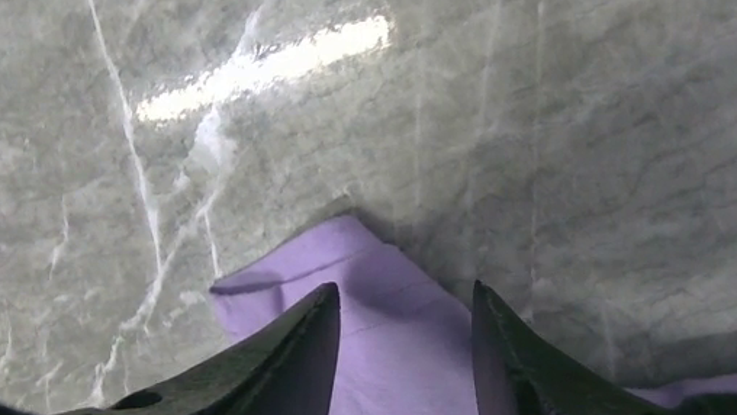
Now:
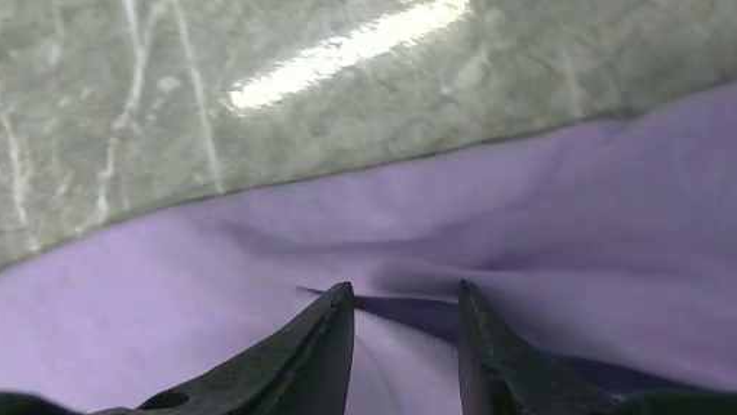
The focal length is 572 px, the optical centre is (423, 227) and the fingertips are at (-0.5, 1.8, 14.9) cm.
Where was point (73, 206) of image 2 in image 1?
[60, 392]
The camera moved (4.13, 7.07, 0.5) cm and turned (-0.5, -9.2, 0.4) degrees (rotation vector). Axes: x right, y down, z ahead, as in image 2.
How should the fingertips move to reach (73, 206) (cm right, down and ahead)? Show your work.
Match in image 1: (60, 392)
Lens distortion: small
With the camera's turn undone = (60, 392) rotated by (0.5, 9.2, -0.4) degrees = (180, 375)
Parallax in y = 375 - 206 = 169 px
Pixels from centre = 375 - 227 = 148 px
Depth = (focal length * move down - pixels from centre * move ahead) / parallax = (572 * 7.07 - 148 * 0.5) / 169 = (4044.04 - 74) / 169 = 3970.04 / 169 = 23.5 cm
Right of the camera ~ -14.6 cm
Down from the camera ~ -0.9 cm
From the fingertips = (right, down, depth) - fingertips = (-14.6, -0.9, 23.5) - (-0.5, 1.8, 14.9) = (-14.1, -2.7, 8.6) cm
Is that point where the fingertips would close? no
